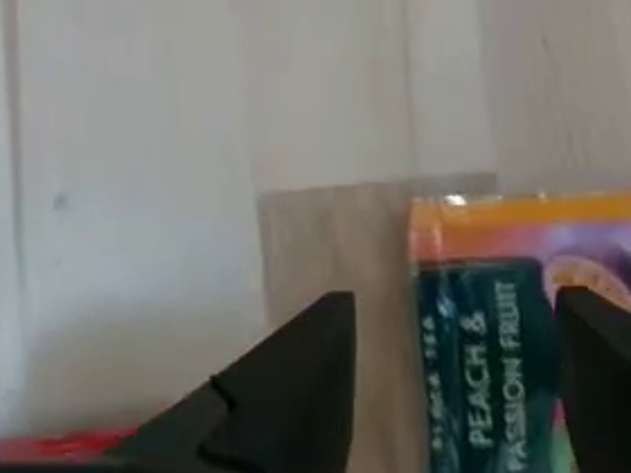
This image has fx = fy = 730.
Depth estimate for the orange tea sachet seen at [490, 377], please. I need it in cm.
~13.4 centimeters
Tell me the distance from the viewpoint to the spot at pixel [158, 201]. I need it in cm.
~14.0 centimeters
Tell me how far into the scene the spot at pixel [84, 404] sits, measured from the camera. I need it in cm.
~13.8 centimeters
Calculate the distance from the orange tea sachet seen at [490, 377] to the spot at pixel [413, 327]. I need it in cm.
~1.7 centimeters
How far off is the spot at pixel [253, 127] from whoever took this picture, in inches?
~5.5 inches
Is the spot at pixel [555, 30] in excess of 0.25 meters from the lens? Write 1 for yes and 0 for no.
0
